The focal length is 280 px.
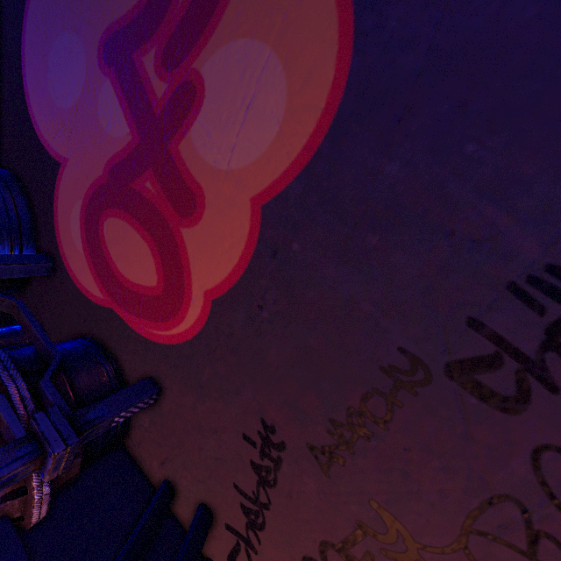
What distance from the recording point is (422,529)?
5.78 ft

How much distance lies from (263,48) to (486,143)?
153cm

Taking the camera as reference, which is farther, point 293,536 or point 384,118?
point 293,536

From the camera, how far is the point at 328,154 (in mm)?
1776

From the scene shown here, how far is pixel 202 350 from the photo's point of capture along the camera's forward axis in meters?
2.46

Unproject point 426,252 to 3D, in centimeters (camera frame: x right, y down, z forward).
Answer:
(82, -16, 158)

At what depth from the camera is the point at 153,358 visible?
2783mm

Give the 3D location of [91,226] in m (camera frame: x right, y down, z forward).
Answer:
(-2.03, -0.58, 3.02)

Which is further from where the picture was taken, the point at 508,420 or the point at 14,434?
the point at 14,434

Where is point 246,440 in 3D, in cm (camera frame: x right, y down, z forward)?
(-28, 134, 235)

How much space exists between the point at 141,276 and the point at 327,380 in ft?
6.55

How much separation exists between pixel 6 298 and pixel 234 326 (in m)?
2.35

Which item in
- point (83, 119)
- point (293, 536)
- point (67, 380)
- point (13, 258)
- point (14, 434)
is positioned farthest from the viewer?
point (13, 258)

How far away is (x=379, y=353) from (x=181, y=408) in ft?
6.44

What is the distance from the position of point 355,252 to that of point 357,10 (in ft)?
4.54

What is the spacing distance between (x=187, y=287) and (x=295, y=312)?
105cm

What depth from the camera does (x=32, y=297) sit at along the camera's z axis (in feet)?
12.5

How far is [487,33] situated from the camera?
1360 mm

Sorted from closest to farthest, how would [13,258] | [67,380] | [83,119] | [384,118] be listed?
1. [384,118]
2. [67,380]
3. [83,119]
4. [13,258]

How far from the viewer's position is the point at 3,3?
3.34 meters

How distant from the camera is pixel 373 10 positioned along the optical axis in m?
1.57

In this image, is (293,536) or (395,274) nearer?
(395,274)

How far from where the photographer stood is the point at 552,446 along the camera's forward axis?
1419mm
